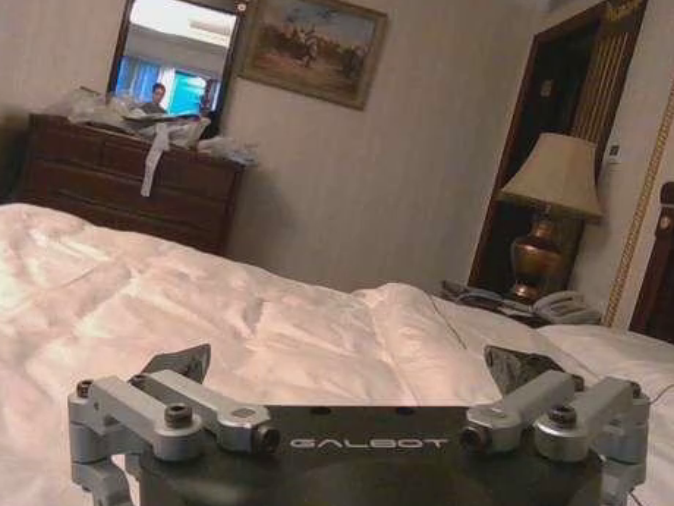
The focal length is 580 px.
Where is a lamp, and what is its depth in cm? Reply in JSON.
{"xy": [554, 182], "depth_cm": 234.2}
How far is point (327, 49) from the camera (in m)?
3.63
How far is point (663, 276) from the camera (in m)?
1.93
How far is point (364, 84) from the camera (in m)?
3.67
